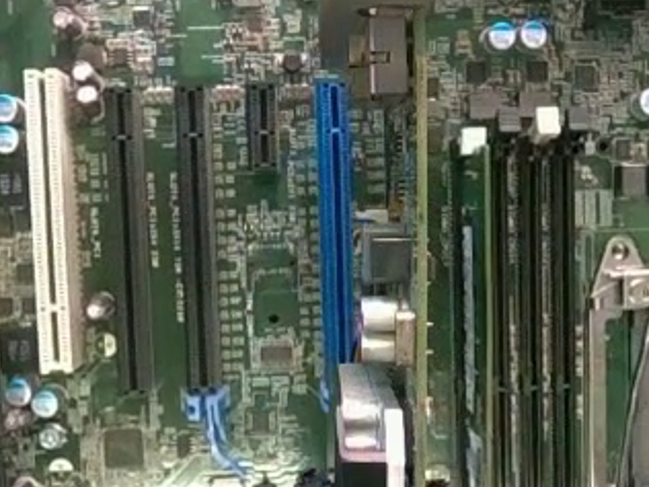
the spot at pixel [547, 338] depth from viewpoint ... 25 centimetres
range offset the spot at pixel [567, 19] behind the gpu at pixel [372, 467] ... 11 centimetres
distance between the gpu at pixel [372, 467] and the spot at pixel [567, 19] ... 17 centimetres
